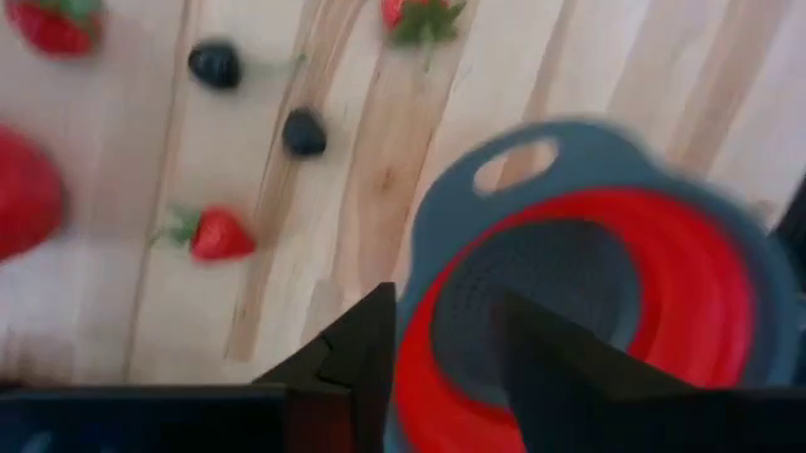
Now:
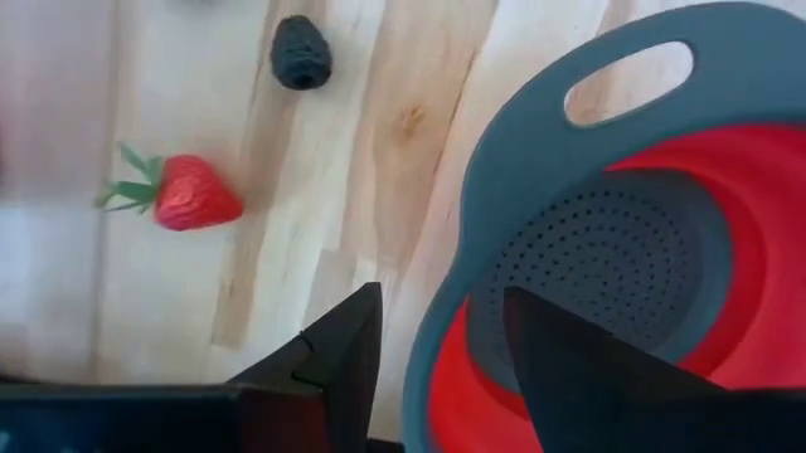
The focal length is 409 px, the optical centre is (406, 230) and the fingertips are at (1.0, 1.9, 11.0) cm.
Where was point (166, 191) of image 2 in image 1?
[202, 233]
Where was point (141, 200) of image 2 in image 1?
[180, 239]
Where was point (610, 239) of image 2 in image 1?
[532, 271]
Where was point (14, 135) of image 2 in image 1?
[87, 191]
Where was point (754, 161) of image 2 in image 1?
[632, 213]
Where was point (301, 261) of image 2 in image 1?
[299, 290]
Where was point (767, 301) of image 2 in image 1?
[664, 319]
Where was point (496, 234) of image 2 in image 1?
[437, 262]
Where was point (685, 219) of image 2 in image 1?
[594, 255]
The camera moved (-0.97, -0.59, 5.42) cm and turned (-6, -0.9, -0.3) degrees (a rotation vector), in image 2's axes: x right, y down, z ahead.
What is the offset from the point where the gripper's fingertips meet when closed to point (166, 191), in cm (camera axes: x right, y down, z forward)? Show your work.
Same point in image 1: (202, 233)
Lens distortion: small
Without the rotation = (202, 233) rotated by (6, 0.9, 0.3) degrees = (209, 189)
Shift in x = 209 - 166 = 43 px
Pixels from centre = 209 - 406 = -197 px
Depth = (focal length * move right - pixels from centre * move ahead) / shift = (409 * (-0.97) - (-197) * 5.42) / 43 = (-396.73 - (-1067.74)) / 43 = 671.01 / 43 = 15.6 cm
Right of the camera = (x - centre x) * depth / focal length = (166 - 406) * 15.6 / 409 = -9.2 cm
Down from the camera = (y - centre y) * depth / focal length = (191 - 230) * 15.6 / 409 = -1.5 cm
Offset = (right, down, depth) - fingertips = (-9.2, -1.5, 15.6) - (1.0, 1.9, 11.0) = (-10.2, -3.4, 4.6) cm
Is that point where the fingertips would close? no
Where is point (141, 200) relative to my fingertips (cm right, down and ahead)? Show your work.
Same point in image 1: (180, 239)
Lens distortion: small
Without the rotation = (180, 239) rotated by (6, 0.9, 0.3) degrees = (188, 195)
Shift in x = 188 - 141 = 47 px
Pixels from centre = 188 - 406 = -218 px
Depth = (focal length * move right - pixels from centre * move ahead) / shift = (409 * (-0.97) - (-218) * 5.42) / 47 = (-396.73 - (-1181.56)) / 47 = 784.83 / 47 = 16.7 cm
Right of the camera = (x - centre x) * depth / focal length = (141 - 406) * 16.7 / 409 = -10.8 cm
Down from the camera = (y - centre y) * depth / focal length = (200 - 230) * 16.7 / 409 = -1.2 cm
Offset = (right, down, depth) - fingertips = (-10.8, -1.2, 16.7) - (1.0, 1.9, 11.0) = (-11.8, -3.1, 5.7) cm
Is that point where the fingertips would close? no
